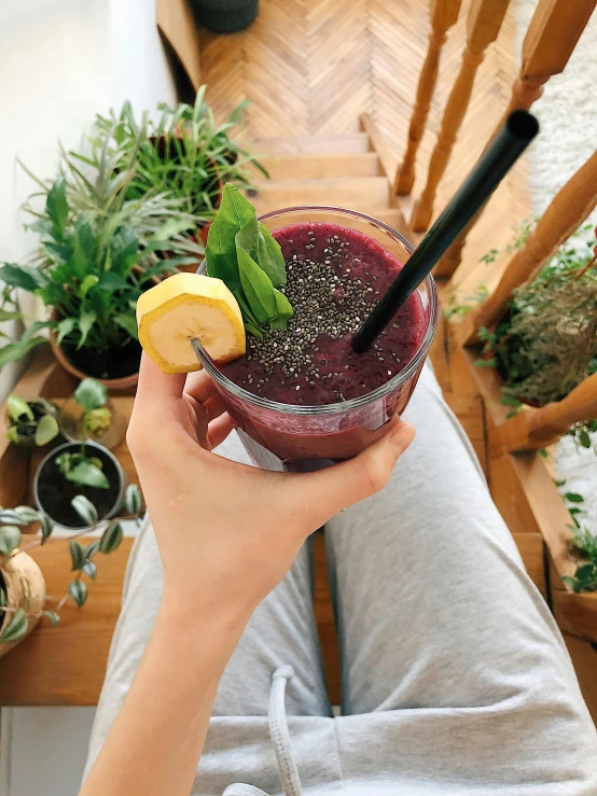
Q1. Does a 0.01 m opening suffice to grasp the green leaf garnish seen at (248,263) across its width? (yes/no)
A1. no

Q2. Could a parallel gripper set to 0.01 m close around the banana slice seen at (190,321)? (yes/no)
A2. no

Q3. What's the distance from my viewpoint to the black straw seen at (452,221)? Report lengths in metres. Round it. Number only.
A3. 0.25

Q4. Find the distance between the green leaf garnish seen at (248,263) and the camera. Report lengths in metres. Round it. Number only.
A4. 0.28

Q5. Can you tell how far the banana slice seen at (190,321) is from the camera? Report lengths in metres. Round it. Number only.
A5. 0.28

